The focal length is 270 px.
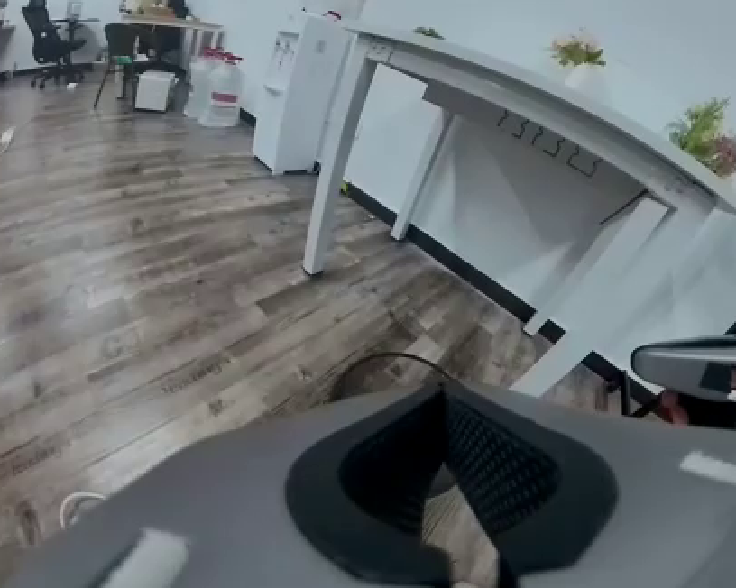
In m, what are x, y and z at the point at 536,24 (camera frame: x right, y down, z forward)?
(0.539, -0.962, 0.555)

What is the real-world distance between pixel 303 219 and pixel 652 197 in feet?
4.032

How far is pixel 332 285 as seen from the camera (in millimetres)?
966

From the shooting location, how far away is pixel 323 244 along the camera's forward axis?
0.893 m

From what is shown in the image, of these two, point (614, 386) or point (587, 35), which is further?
point (614, 386)

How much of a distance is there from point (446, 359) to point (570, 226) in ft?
2.181

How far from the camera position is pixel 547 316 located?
0.924 m

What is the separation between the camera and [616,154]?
267 millimetres

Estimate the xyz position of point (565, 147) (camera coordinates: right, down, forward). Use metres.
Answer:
(0.441, -0.336, 0.456)

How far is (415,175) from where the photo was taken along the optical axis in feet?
3.520

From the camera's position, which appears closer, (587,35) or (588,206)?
(587,35)

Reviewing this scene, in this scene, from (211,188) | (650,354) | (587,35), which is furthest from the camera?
(211,188)

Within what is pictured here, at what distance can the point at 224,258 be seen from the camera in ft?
3.045

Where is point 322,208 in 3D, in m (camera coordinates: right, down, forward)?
(-0.140, -0.246, 0.789)

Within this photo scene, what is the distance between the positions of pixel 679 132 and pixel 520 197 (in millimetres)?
673

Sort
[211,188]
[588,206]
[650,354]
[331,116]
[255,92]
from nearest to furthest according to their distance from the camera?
[650,354] < [588,206] < [211,188] < [331,116] < [255,92]

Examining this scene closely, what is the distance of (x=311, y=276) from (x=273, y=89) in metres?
1.054

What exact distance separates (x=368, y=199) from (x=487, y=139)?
27.84 inches

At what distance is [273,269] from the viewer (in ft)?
3.122

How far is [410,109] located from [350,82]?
0.634 metres

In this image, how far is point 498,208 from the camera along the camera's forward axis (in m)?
0.956

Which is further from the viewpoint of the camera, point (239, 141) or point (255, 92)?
point (255, 92)

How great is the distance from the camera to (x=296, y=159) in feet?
4.942
